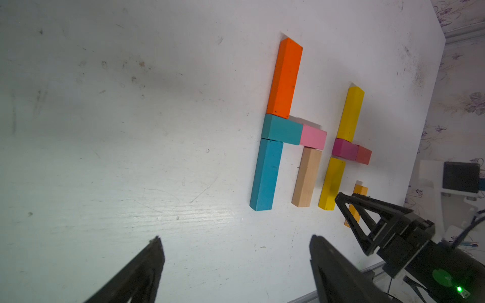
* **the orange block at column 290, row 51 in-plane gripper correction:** 2 inches to the right, then 4 inches up
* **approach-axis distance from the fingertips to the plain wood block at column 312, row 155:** 7 inches
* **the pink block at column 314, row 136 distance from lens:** 10 inches
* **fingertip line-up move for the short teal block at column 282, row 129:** 2 inches to the right, then 0 inches up
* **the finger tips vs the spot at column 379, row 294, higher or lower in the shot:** higher
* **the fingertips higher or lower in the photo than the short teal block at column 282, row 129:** lower
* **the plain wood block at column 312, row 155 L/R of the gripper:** right
